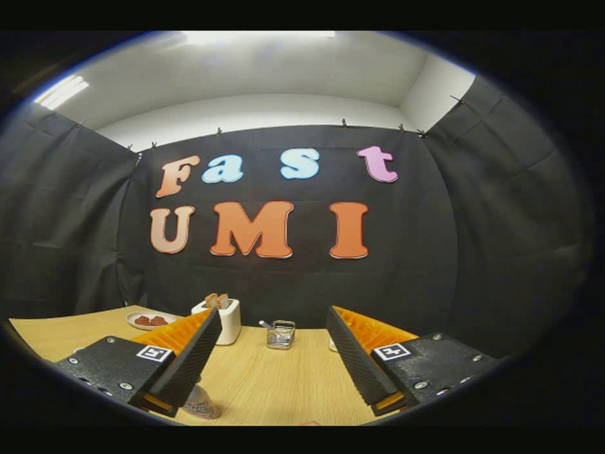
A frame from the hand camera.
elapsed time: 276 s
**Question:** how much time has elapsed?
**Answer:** 276 s have elapsed.

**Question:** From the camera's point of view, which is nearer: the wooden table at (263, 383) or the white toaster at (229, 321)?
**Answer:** wooden table

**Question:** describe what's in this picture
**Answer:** A fisheye view past two black and orange gripper jaws shows a wooden table with a white toaster holding bread, a plate of food and a small container, in front of a black curtain with colourful letters reading Fast UMI.

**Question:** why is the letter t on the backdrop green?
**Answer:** The t isn't green, it's pink-purple.

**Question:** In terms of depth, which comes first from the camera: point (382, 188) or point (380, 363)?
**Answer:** point (380, 363)

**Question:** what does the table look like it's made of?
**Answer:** It looks like light-coloured wood.

